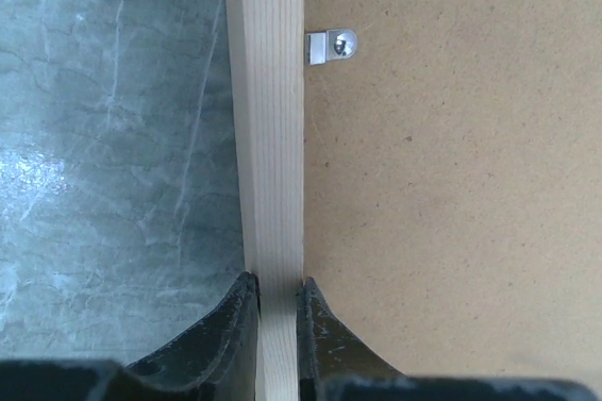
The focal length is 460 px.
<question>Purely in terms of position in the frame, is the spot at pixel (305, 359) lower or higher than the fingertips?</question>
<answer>Lower.</answer>
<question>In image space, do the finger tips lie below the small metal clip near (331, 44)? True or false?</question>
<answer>True.</answer>
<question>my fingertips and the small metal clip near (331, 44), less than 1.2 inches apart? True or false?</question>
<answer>False.</answer>
